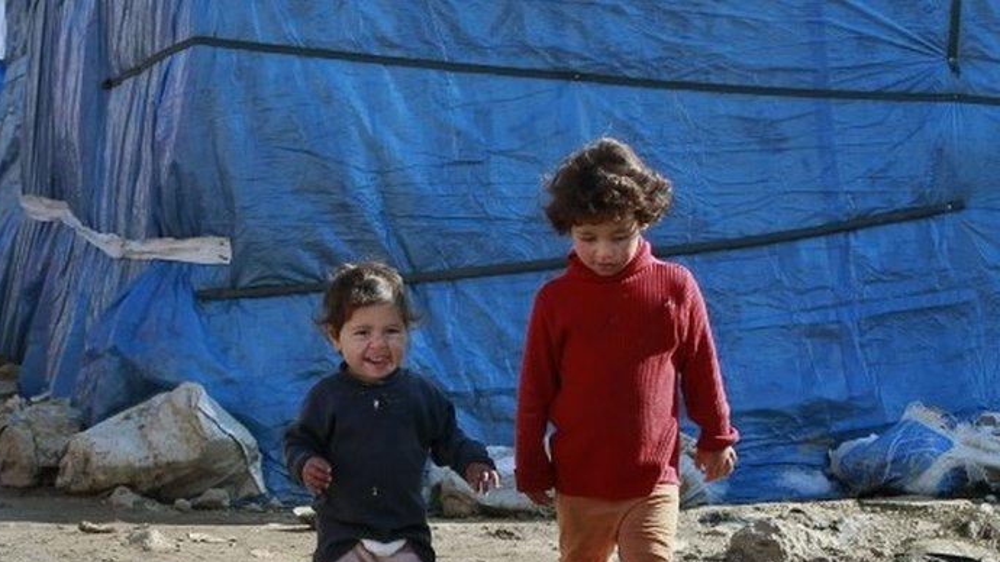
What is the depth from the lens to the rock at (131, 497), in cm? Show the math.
Opposite edges: (106, 497), (157, 504)
Actual size across the line of sight ≈ 20.3 cm
Apparent size = sqrt((157 - 106)^2 + (504 - 497)^2) = 51 px
Focal length ≈ 2250 px
Distance = focal length * actual size / apparent size = 2250 * 20.3 / 51 = 895.6 cm
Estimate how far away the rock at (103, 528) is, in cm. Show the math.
Opposite edges: (76, 526), (123, 530)
Actual size across the line of sight ≈ 17.0 cm
Apparent size = sqrt((123 - 76)^2 + (530 - 526)^2) = 47 px
Distance = focal length * actual size / apparent size = 2250 * 17.0 / 47 = 813.8 cm
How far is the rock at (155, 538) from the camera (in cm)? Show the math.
Opposite edges: (126, 538), (175, 541)
Actual size across the line of sight ≈ 17.2 cm
Apparent size = sqrt((175 - 126)^2 + (541 - 538)^2) = 49 px
Distance = focal length * actual size / apparent size = 2250 * 17.2 / 49 = 789.8 cm
